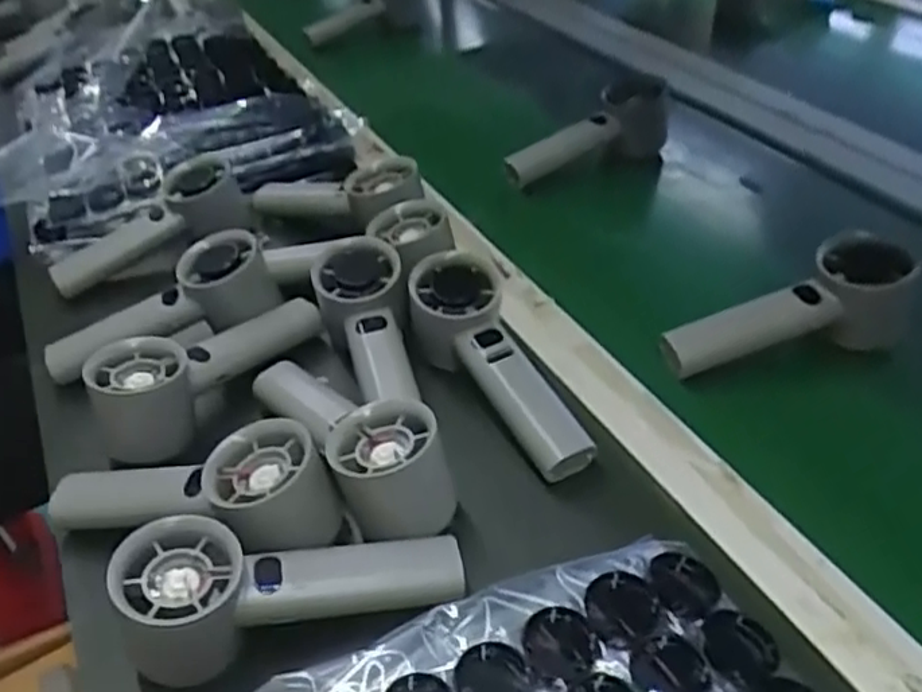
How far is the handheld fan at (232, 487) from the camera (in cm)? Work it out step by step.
Endpoints: (47, 509), (332, 480)
Physical size ≈ 15.2 cm
Apparent size = √((332 − 47)² + (509 − 480)²) = 286 px
Focal length ≈ 810 px
Distance from the camera = focal length × physical size / apparent size = 810 × 15.2 / 286 = 43.0 cm
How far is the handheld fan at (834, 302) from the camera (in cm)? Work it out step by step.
Endpoints: (661, 336), (913, 297)
Physical size ≈ 16.0 cm
Apparent size = √((913 − 661)² + (336 − 297)²) = 255 px
Distance from the camera = focal length × physical size / apparent size = 810 × 16.0 / 255 = 50.8 cm
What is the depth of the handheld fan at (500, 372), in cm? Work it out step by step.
Endpoints: (425, 257), (557, 482)
Physical size ≈ 15.5 cm
Apparent size = √((557 − 425)² + (482 − 257)²) = 261 px
Distance from the camera = focal length × physical size / apparent size = 810 × 15.5 / 261 = 48.1 cm
